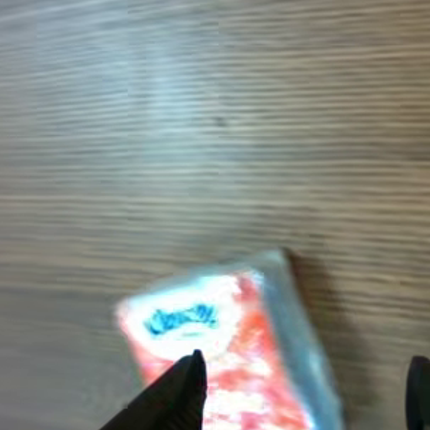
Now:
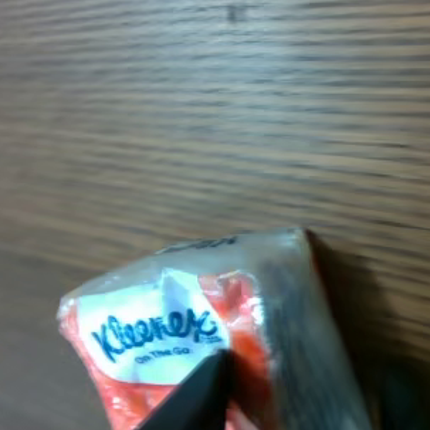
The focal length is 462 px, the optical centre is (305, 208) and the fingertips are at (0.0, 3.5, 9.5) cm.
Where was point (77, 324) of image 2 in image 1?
[131, 317]
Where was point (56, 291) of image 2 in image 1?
[80, 314]
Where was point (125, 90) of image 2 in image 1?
[145, 168]
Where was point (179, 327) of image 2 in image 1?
[202, 314]
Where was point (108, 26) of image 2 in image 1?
[132, 129]
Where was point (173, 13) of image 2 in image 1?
[179, 121]
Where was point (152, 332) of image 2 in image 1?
[184, 319]
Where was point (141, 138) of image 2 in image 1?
[156, 198]
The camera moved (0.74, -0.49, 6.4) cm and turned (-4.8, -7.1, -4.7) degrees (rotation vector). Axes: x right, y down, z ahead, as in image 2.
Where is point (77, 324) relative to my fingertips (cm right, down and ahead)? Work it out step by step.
In image 1: (131, 317)
Lens distortion: small
With the camera's turn undone = (131, 317) rotated by (4.8, 7.1, 4.7) degrees = (189, 262)
Shift in x = 189 - 77 = 112 px
Pixels from centre = 189 - 305 = -116 px
Depth = (focal length * move right - pixels from centre * move ahead) / shift = (462 * 0.74 - (-116) * 6.4) / 112 = (341.88 - (-742.4)) / 112 = 1084.28 / 112 = 9.7 cm
Right of the camera = (x - centre x) * depth / focal length = (77 - 305) * 9.7 / 462 = -4.8 cm
Down from the camera = (y - centre y) * depth / focal length = (324 - 208) * 9.7 / 462 = 2.4 cm
Offset = (right, down, depth) - fingertips = (-4.8, 2.4, 9.7) - (0.0, 3.5, 9.5) = (-4.8, -1.1, 0.2) cm
If I closed now, would that point be between the fingertips? maybe
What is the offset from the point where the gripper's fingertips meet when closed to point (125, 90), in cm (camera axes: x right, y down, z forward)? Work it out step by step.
In image 1: (145, 168)
Lens distortion: small
With the camera's turn undone = (145, 168) rotated by (4.8, 7.1, 4.7) degrees = (211, 120)
Shift in x = 211 - 125 = 86 px
Pixels from centre = 211 - 305 = -94 px
Depth = (focal length * move right - pixels from centre * move ahead) / shift = (462 * 0.74 - (-94) * 6.4) / 86 = (341.88 - (-601.6)) / 86 = 943.48 / 86 = 11.0 cm
Right of the camera = (x - centre x) * depth / focal length = (125 - 305) * 11.0 / 462 = -4.3 cm
Down from the camera = (y - centre y) * depth / focal length = (90 - 208) * 11.0 / 462 = -2.8 cm
Offset = (right, down, depth) - fingertips = (-4.3, -2.8, 11.0) - (0.0, 3.5, 9.5) = (-4.3, -6.3, 1.5) cm
If I closed now, would that point be between the fingertips? no
